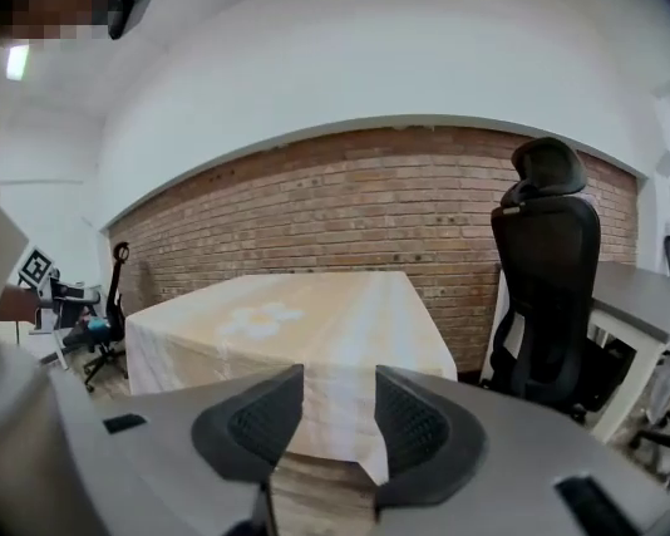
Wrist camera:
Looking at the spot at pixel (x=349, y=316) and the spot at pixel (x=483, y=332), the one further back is the spot at pixel (x=483, y=332).
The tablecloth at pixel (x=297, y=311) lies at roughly 43.2 cm from the camera.
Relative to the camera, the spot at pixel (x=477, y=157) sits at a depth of 73.5 cm.
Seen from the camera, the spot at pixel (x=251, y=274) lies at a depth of 112.4 cm.
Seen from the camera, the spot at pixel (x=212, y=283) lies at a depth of 122.0 cm.
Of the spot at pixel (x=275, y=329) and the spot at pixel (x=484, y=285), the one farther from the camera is the spot at pixel (x=484, y=285).
